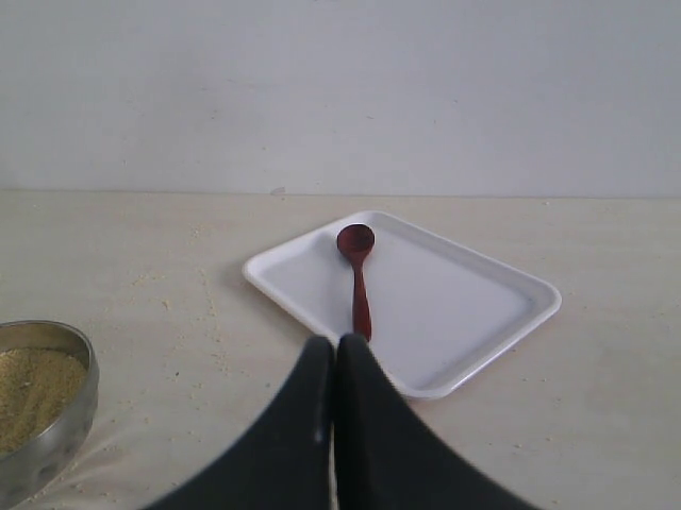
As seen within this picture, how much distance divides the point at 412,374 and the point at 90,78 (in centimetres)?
56.4

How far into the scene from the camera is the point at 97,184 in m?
0.769

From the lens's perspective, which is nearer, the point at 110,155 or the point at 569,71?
the point at 569,71

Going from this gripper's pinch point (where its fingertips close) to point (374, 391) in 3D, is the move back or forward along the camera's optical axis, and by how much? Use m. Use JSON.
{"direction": "back", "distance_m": 0.030}

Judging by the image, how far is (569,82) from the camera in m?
0.586

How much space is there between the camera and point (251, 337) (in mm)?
453

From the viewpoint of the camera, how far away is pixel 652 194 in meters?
0.636

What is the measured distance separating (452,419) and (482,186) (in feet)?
1.224

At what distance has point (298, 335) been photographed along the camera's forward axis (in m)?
0.452

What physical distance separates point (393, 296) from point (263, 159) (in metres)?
0.304

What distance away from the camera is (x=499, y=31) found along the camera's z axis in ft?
1.875

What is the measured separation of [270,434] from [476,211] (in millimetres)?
590

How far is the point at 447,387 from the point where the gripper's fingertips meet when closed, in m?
0.279

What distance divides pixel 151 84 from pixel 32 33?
159 mm

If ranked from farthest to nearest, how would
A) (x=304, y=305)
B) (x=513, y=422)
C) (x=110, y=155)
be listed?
(x=110, y=155)
(x=304, y=305)
(x=513, y=422)

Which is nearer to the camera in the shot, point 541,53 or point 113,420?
point 113,420

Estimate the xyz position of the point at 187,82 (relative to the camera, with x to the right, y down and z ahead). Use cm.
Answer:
(-19.0, -19.1, 66.5)

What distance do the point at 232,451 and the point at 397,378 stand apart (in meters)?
0.334

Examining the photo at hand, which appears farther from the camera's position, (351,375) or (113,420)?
(113,420)

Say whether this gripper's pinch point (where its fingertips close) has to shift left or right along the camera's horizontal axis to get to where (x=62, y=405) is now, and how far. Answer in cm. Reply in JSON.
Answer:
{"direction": "left", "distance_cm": 18.3}

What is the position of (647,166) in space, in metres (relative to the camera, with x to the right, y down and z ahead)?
(0.361, -0.079, 0.619)

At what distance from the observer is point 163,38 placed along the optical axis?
64.1 cm

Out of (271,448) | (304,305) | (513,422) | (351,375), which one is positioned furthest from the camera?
(304,305)

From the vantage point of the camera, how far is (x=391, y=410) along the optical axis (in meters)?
0.084

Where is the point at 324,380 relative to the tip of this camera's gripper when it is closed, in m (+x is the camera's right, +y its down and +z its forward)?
(-0.002, -0.006, -0.027)

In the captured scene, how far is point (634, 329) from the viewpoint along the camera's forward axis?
0.432 m

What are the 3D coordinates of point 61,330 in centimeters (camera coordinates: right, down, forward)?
(-19.7, 6.9, 37.6)
